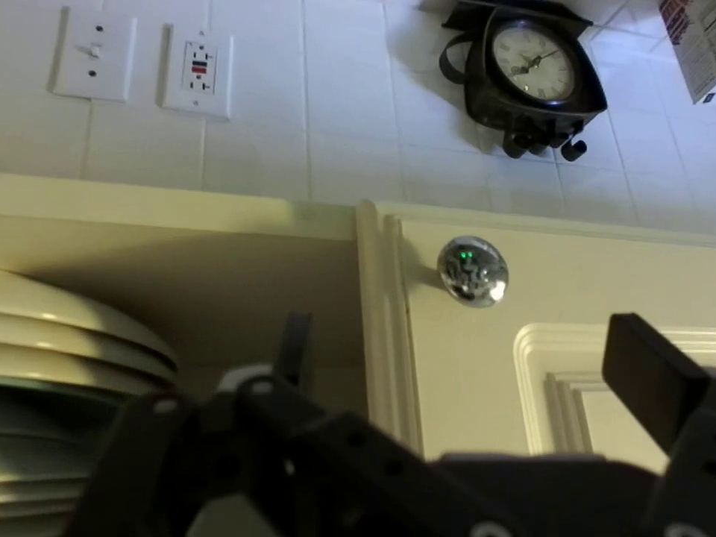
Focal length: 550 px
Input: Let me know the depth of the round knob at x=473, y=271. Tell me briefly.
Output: In camera coordinates, the round knob at x=473, y=271 has a depth of 21.7 centimetres.
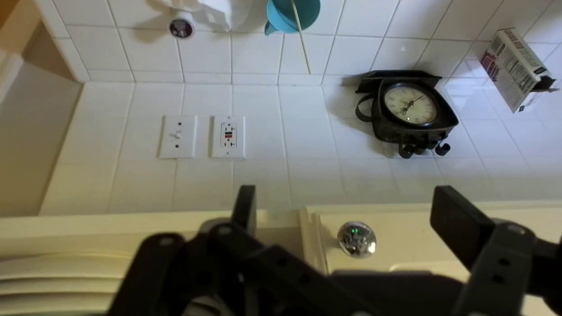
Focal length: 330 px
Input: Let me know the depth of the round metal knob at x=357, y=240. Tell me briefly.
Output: In camera coordinates, the round metal knob at x=357, y=240 has a depth of 25.4 centimetres.
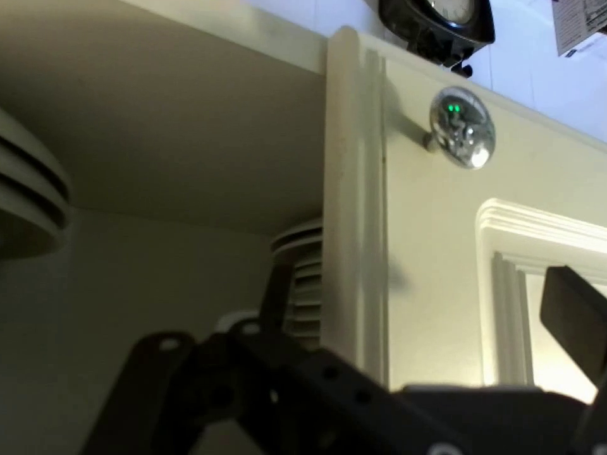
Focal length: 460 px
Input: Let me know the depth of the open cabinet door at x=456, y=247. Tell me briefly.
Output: In camera coordinates, the open cabinet door at x=456, y=247 has a depth of 16.7 centimetres.
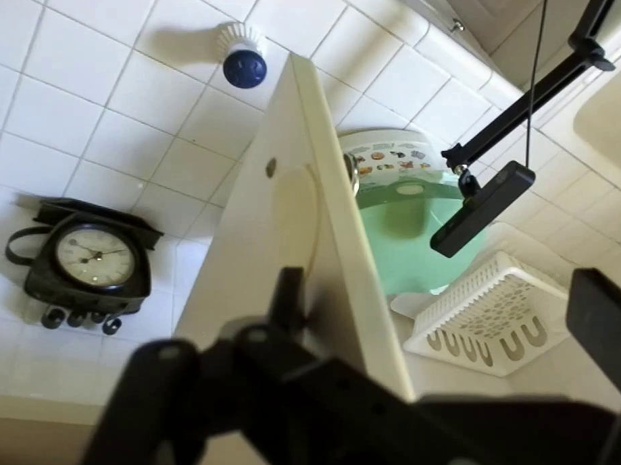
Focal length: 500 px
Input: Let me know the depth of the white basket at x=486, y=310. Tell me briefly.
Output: In camera coordinates, the white basket at x=486, y=310 has a depth of 133.2 centimetres.
